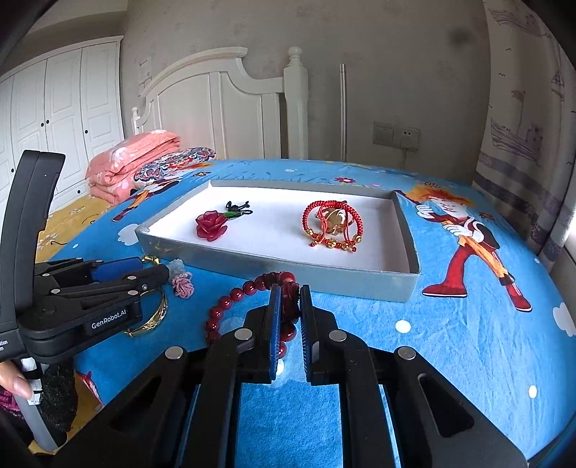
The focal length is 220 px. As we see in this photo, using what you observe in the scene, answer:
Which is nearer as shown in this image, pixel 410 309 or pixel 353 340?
pixel 353 340

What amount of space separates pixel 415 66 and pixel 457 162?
378 mm

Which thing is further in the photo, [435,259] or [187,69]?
[187,69]

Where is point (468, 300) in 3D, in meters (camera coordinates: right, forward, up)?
(0.164, 0.149, -0.057)

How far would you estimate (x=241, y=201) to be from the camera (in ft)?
1.06

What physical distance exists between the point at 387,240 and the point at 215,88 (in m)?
1.09

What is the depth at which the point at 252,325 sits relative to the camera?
0.278 feet

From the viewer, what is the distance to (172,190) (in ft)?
1.36

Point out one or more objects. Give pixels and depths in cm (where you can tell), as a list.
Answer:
- dark red bead bracelet (230, 306)
- grey tray (274, 261): 16.9 cm
- red rose brooch (210, 224): 24.2 cm

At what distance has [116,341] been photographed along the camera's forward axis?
0.13 meters

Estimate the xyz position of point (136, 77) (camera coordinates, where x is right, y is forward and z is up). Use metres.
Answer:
(-1.300, 1.170, 1.363)

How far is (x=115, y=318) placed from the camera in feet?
0.29

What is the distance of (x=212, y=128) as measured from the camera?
3.288 ft

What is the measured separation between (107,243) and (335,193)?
353mm

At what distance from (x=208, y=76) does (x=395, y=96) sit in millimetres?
880

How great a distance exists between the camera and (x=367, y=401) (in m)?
0.04

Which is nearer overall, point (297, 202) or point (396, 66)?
point (297, 202)

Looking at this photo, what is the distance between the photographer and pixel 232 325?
6.01 inches
